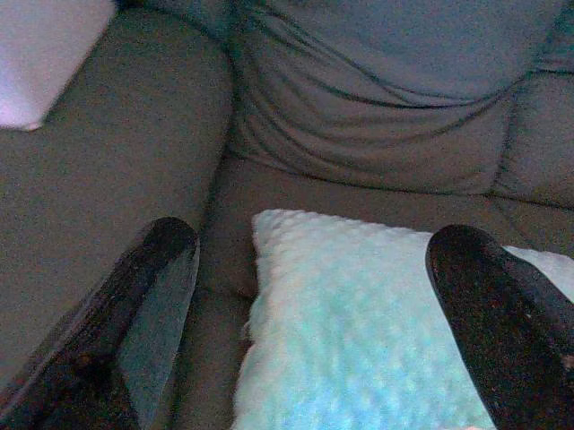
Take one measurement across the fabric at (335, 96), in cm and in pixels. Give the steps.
Physical span ≈ 45.0 cm
Edge pixels: (239, 96), (508, 96)
Span in pixels = 508 − 239 = 269 px
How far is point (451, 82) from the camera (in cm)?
55.5
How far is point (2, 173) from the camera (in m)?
0.271
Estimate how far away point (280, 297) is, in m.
0.302
